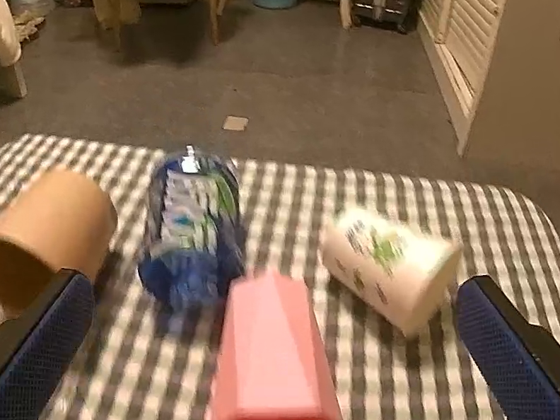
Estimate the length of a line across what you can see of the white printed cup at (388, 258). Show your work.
Real size ~ 5.9 cm
Endpoints: (356, 297), (414, 228)
Size in pixels = sqrt((414 - 356)**2 + (297 - 228)**2) = 90 px
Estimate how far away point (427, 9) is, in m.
2.133
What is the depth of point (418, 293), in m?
0.237
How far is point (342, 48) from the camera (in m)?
2.028
